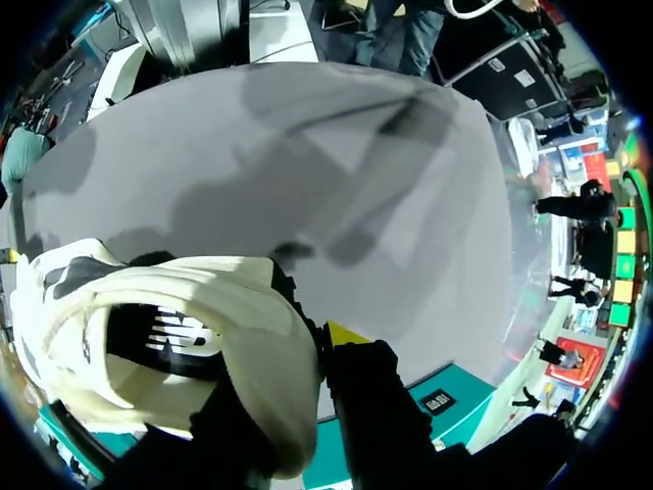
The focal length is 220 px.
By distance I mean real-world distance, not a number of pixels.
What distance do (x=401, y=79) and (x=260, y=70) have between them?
0.876 feet

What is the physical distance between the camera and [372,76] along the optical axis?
0.296 meters

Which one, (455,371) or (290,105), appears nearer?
(290,105)

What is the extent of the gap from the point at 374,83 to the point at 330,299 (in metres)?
0.371

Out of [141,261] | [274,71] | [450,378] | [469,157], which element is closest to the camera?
[141,261]

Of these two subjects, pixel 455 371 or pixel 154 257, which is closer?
pixel 154 257

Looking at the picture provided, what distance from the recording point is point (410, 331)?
0.323 metres

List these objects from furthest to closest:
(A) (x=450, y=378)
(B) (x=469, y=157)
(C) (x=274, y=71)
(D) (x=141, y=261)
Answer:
(B) (x=469, y=157)
(A) (x=450, y=378)
(C) (x=274, y=71)
(D) (x=141, y=261)

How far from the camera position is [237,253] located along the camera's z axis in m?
0.255

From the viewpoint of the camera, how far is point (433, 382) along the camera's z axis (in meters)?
0.323

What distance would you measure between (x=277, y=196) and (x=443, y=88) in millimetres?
463

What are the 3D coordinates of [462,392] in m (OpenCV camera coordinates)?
(0.269, 0.278, 0.264)

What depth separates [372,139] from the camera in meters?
0.296

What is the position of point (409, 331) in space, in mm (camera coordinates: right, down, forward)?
(153, 147, 322)

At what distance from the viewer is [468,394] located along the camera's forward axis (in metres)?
0.252

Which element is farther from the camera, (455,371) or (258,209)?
(455,371)

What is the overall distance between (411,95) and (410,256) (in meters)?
0.309

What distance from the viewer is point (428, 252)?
0.325 meters

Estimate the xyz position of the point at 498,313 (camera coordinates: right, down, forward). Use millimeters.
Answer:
(483, 188, 409)

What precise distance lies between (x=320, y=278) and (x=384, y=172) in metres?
0.181

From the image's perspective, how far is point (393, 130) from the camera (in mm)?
305

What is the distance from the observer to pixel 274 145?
262 millimetres

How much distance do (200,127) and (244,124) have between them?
2.54 inches
